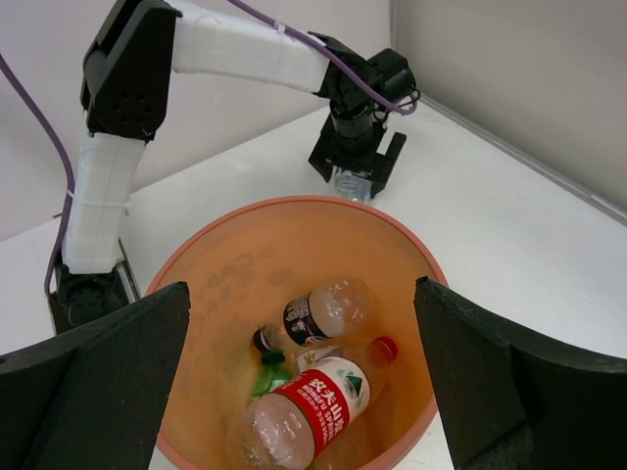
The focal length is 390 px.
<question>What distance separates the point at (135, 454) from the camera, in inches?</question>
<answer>From the viewpoint of this photo, the point at (135, 454) is 4.1in away.</answer>
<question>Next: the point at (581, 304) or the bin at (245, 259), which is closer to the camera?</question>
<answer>Looking at the point at (581, 304) and the bin at (245, 259), the camera sits closer to the bin at (245, 259).</answer>
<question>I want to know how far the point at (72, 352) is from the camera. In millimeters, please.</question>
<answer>The z-distance from the camera to the point at (72, 352) is 81mm.</answer>
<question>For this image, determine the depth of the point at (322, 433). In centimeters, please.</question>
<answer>The depth of the point at (322, 433) is 30.0cm.</answer>
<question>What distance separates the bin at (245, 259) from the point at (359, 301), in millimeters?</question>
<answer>From the bin at (245, 259) to the point at (359, 301) it is 128mm.</answer>
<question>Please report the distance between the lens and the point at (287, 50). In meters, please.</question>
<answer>The point at (287, 50) is at a depth of 0.420m.</answer>
